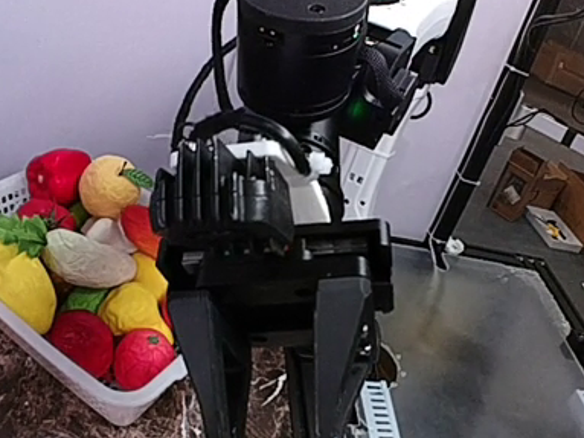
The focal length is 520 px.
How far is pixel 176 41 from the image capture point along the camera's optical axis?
70.7 centimetres

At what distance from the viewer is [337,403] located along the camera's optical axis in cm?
18.8

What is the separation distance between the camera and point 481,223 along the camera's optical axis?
290.5 cm

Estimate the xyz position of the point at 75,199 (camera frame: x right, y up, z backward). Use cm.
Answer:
(-26.4, 2.6, -60.2)

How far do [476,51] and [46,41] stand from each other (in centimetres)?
64.3

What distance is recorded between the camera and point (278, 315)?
0.793 ft

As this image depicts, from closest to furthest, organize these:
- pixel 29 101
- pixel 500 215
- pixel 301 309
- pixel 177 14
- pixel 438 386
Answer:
pixel 301 309 < pixel 438 386 < pixel 177 14 < pixel 29 101 < pixel 500 215

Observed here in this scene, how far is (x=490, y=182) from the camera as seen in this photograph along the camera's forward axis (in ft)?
10.32

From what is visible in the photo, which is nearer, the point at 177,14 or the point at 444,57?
the point at 444,57

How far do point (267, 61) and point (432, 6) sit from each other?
24.6 cm

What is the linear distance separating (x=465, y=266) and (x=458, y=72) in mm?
353

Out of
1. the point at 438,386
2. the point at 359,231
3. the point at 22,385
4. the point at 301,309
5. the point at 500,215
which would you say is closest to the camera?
the point at 359,231

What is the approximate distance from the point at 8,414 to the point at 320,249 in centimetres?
41.9

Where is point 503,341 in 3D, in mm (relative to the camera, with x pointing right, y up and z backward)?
(329, -188, -752)

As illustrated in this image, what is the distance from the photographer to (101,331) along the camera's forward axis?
0.49 meters

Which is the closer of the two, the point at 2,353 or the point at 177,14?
the point at 2,353

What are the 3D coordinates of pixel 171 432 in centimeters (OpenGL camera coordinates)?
(-12.5, -21.4, -49.1)

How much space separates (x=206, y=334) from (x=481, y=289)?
75.3 cm

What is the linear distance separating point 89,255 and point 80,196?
12.9 cm

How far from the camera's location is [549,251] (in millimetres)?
2879

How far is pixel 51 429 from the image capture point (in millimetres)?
451

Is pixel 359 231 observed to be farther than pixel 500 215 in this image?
No

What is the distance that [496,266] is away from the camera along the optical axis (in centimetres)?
93.4
